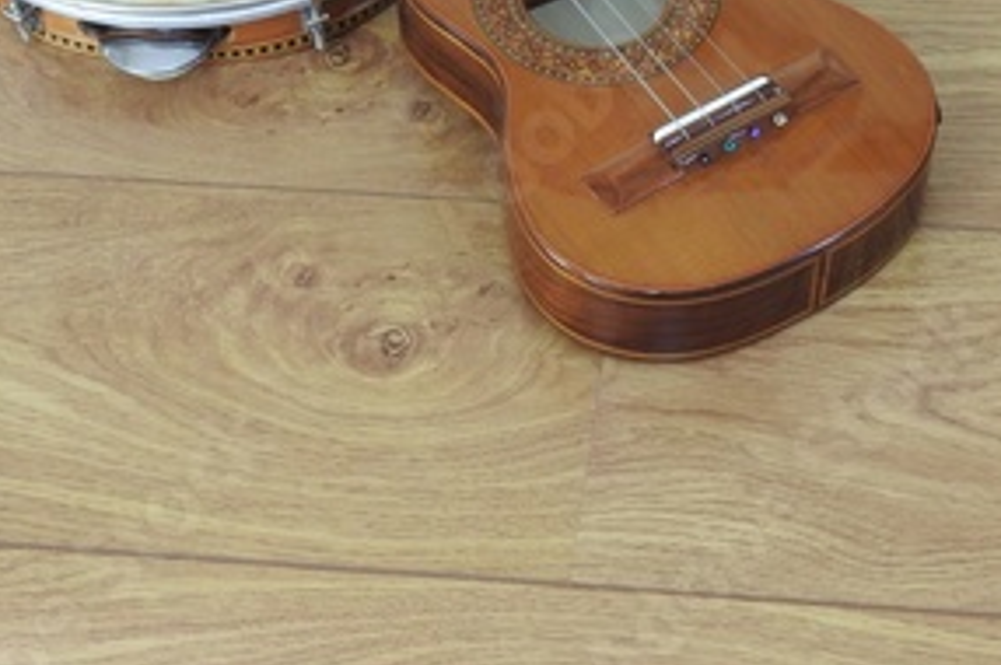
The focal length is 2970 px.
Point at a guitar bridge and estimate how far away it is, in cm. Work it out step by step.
Pixel: (719, 131)
Opposite edges: (593, 194), (845, 64)
Size in the image = sqrt((845 - 593)^2 + (194 - 64)^2) = 284 px
Real size: about 12.0 cm
Distance = focal length * real size / size in the image = 2970 * 12.0 / 284 = 125.5 cm
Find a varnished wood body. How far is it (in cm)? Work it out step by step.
Pixel: (712, 211)
Opposite edges: (404, 1), (887, 253)
Size in the image = sqrt((887 - 404)^2 + (253 - 1)^2) = 545 px
Real size: about 23.2 cm
Distance = focal length * real size / size in the image = 2970 * 23.2 / 545 = 126.4 cm
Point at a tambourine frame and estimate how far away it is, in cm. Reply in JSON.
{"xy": [176, 22], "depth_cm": 133.2}
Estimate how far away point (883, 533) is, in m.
1.251
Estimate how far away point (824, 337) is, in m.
1.300
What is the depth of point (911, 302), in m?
1.314
